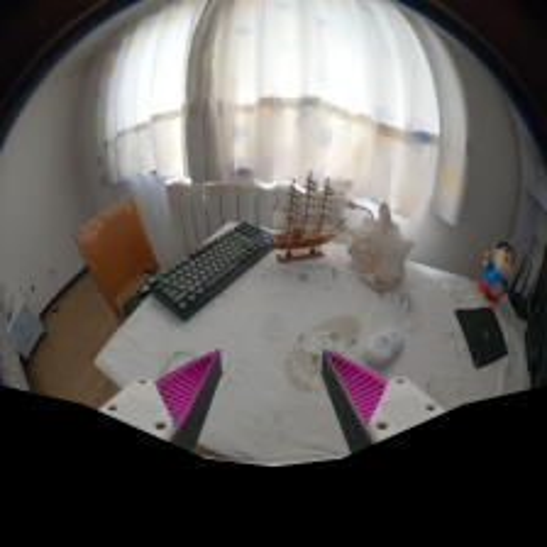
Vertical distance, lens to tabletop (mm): 335
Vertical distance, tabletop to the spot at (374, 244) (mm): 92
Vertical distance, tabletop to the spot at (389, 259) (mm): 78
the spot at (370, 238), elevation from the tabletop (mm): 99
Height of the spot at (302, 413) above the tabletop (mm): 0
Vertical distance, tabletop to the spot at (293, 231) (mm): 85
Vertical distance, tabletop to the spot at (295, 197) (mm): 179
